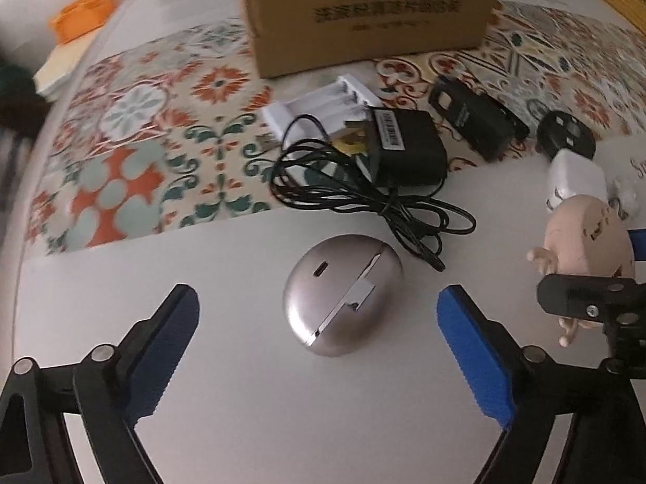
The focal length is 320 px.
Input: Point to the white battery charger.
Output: x=321, y=105
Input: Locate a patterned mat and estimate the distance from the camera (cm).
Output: x=133, y=138, 24cm
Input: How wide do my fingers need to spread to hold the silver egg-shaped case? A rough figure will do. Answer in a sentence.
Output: Width-wise, the silver egg-shaped case comes in at 5cm.
